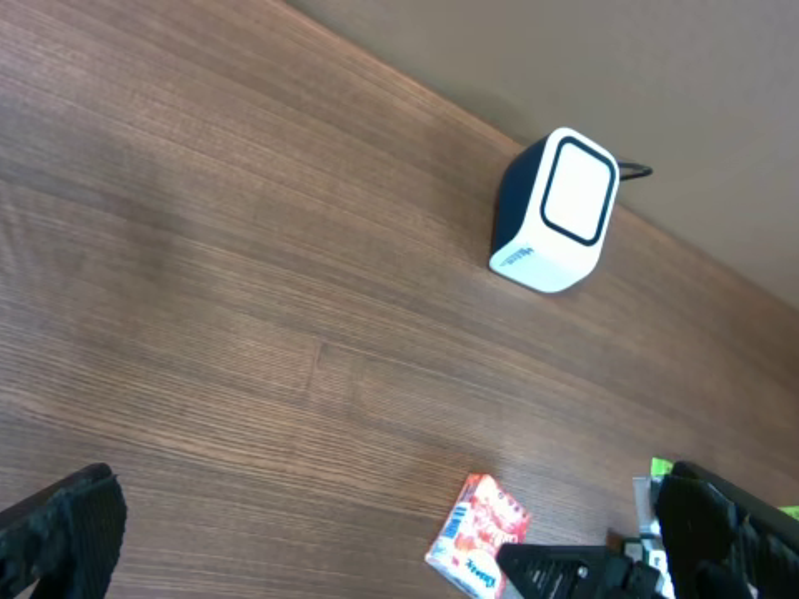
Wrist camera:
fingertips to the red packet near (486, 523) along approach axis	21.4 cm
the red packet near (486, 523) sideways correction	right: 6.9 cm
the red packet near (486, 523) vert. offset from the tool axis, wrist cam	down: 25.0 cm
